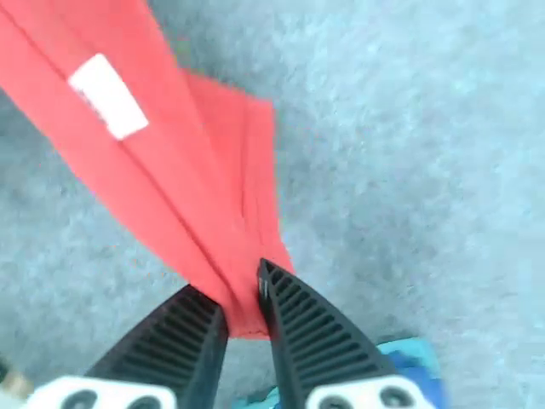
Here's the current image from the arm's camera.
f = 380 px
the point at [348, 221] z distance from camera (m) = 0.300
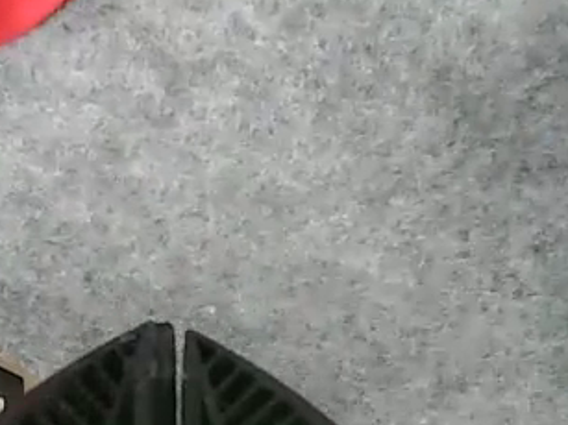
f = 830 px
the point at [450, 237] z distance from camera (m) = 0.221
